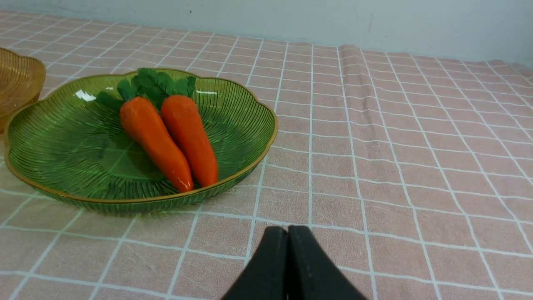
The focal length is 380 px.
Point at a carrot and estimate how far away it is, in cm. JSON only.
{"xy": [141, 122], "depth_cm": 36.9}
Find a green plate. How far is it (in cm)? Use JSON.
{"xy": [75, 156], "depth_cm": 37.5}
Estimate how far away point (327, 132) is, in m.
0.464
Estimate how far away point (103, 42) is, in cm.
64.8
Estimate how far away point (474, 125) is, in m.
0.509
